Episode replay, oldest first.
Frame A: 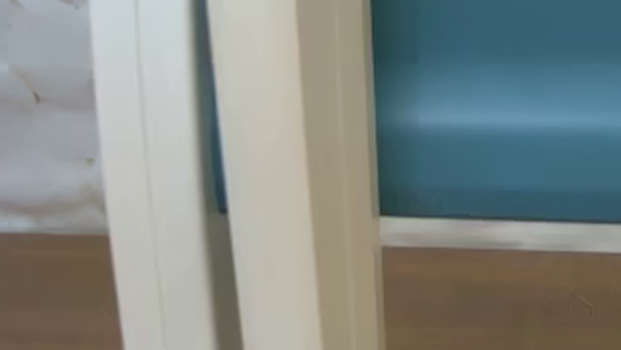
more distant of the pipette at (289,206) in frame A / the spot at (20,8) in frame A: the spot at (20,8) in frame A
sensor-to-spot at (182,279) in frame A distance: 14.8 centimetres
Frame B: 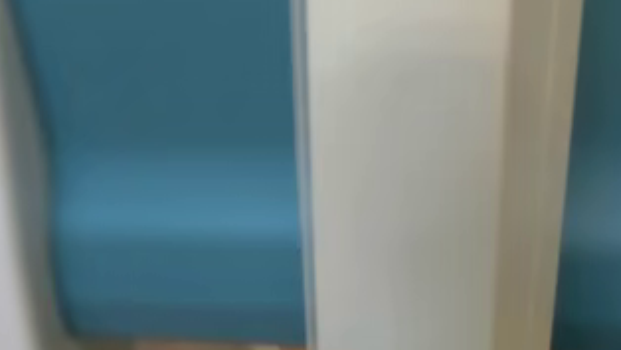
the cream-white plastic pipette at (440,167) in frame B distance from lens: 5.6 centimetres
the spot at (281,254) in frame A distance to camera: 10.4 centimetres
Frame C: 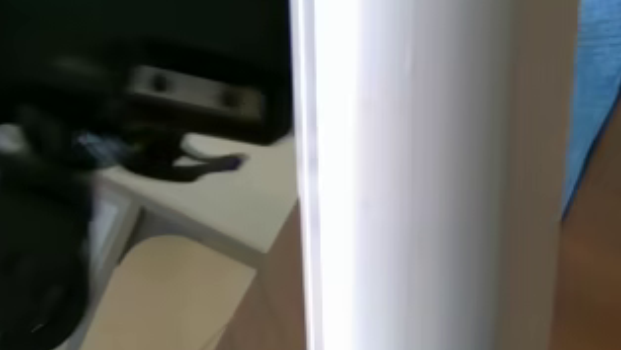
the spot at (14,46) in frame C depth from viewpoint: 17.2 centimetres
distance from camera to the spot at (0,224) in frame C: 24.4 centimetres
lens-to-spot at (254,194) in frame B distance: 8.6 centimetres
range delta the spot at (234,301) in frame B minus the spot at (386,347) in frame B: 2.8 centimetres
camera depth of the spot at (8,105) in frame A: 51.4 centimetres
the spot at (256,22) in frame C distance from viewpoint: 19.4 centimetres
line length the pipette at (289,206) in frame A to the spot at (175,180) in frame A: 4.7 centimetres
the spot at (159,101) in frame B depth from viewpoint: 8.6 centimetres
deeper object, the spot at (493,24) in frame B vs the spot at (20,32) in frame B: the spot at (20,32) in frame B
